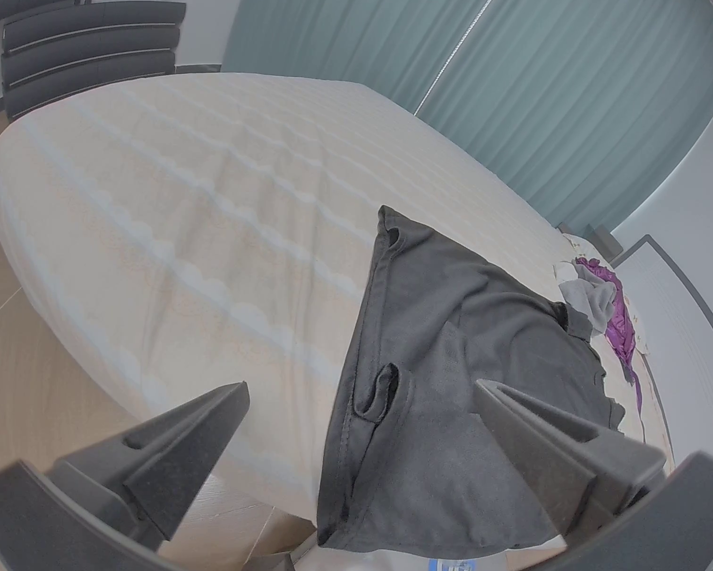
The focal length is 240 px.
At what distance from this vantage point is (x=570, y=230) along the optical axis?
1425 mm

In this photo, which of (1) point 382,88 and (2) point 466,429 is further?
(1) point 382,88

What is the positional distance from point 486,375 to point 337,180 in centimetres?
29.5

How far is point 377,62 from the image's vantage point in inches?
46.81

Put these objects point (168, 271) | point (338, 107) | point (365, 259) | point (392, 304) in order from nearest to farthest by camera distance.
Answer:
point (168, 271) → point (392, 304) → point (365, 259) → point (338, 107)

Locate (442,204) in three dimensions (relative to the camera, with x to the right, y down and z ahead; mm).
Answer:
(165, -155, 440)

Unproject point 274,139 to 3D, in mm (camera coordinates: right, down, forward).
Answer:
(-120, -210, 310)

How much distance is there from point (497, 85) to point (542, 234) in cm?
102.3

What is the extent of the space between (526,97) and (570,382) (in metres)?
1.62

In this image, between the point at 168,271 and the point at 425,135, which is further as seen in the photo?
the point at 425,135

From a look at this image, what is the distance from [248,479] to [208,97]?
0.50 meters

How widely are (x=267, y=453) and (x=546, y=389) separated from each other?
325 millimetres

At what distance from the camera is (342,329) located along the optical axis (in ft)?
0.63

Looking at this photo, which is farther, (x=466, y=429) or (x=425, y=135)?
(x=425, y=135)

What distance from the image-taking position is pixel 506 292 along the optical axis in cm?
33.0

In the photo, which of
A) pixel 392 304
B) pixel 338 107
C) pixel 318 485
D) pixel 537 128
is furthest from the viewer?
pixel 537 128

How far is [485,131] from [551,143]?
449 mm

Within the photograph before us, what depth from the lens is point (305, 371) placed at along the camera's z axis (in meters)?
0.16

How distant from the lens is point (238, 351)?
14.7cm

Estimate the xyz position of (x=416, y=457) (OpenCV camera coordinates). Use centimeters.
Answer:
(4.0, 11.9, 14.7)

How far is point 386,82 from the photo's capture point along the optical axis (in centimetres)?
126.3

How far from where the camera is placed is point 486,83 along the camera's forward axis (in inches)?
42.06

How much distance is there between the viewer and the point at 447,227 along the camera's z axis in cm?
38.9
